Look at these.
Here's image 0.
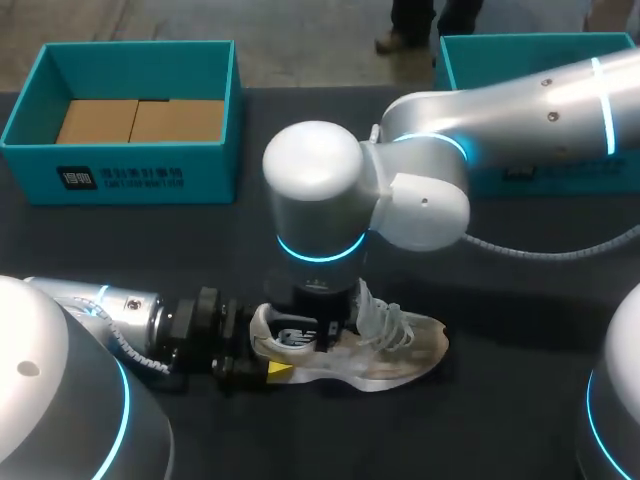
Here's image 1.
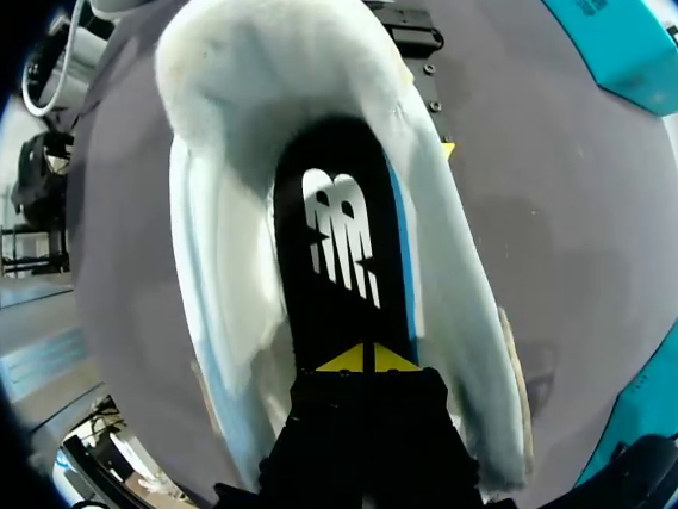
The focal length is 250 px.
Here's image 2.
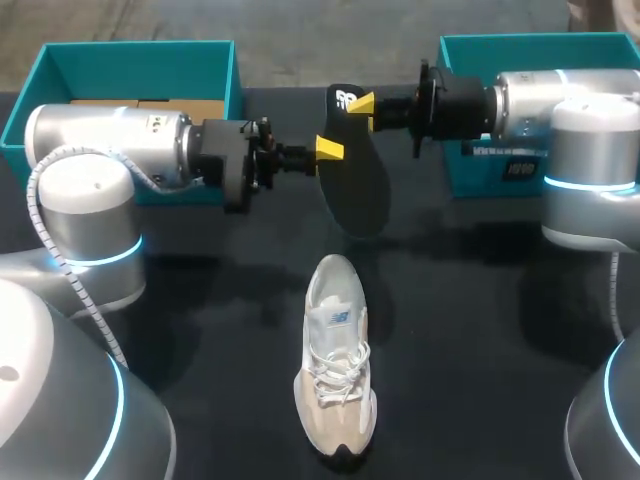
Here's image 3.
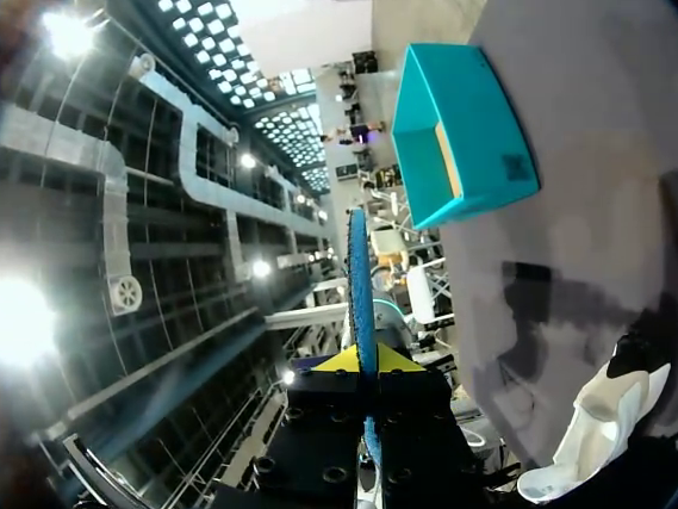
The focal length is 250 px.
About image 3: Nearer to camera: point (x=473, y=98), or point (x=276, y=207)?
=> Point (x=473, y=98), I think.
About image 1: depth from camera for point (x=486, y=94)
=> It's roughly 5.0 inches from the lens.
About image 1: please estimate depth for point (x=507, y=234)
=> 5.3 inches or so.
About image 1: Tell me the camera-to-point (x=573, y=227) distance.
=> It's about 5.1 inches away.
